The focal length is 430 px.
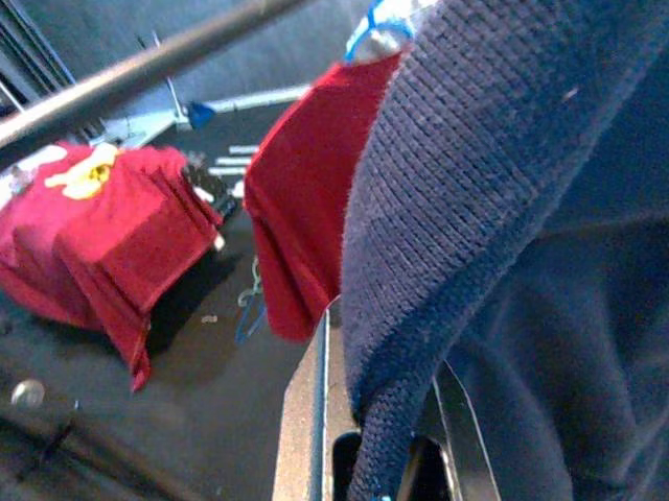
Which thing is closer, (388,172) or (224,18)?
(388,172)

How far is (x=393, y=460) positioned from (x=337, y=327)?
2.5 centimetres

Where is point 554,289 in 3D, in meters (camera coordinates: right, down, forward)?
(0.055, 0.010, 0.106)

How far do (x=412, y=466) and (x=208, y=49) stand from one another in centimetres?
31.1

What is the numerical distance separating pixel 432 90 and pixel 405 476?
0.184 feet

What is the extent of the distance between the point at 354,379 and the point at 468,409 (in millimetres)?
19

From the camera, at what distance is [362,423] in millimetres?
64

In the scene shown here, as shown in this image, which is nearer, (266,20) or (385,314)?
(385,314)

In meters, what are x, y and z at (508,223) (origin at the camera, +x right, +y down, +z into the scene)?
(0.023, -0.003, 0.056)

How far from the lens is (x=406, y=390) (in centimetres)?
6.1

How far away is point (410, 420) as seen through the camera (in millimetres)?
61

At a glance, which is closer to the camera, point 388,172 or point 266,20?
point 388,172

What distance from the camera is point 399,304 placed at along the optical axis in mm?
60

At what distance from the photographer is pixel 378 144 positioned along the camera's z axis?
62 mm

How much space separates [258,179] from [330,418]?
1.460ft

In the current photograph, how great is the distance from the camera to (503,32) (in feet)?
0.18

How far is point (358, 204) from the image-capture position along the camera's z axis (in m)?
0.07

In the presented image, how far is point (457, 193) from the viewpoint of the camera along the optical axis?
57 mm

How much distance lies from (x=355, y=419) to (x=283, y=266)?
1.637 feet

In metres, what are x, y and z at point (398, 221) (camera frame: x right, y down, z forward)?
(0.009, -0.004, 0.060)

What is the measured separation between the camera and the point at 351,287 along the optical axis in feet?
0.22
